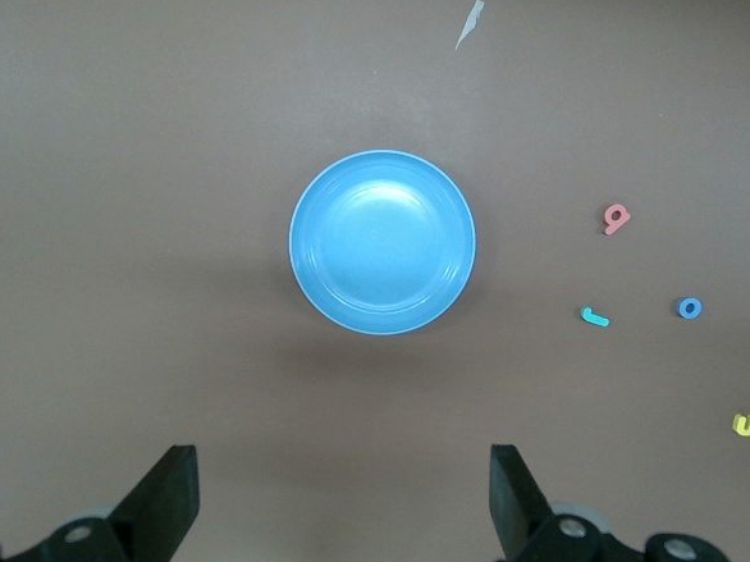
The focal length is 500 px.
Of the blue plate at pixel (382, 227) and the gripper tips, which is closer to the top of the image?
the blue plate at pixel (382, 227)
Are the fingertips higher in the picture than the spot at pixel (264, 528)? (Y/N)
Y
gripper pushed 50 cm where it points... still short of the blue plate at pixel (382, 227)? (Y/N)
N
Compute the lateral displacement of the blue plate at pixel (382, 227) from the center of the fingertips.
1.6 cm to the right
